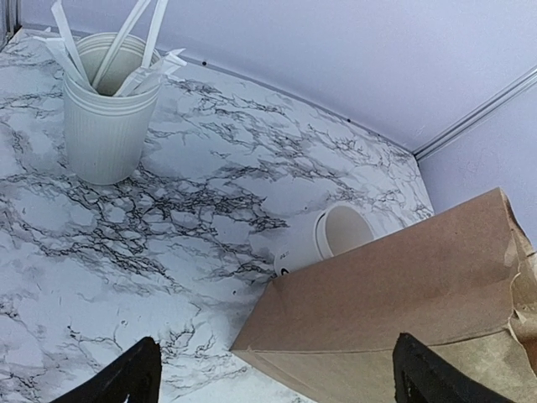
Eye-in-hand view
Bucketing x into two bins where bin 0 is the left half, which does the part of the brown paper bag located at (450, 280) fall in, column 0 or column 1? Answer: column 1
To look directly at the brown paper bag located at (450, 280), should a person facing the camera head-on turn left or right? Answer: left
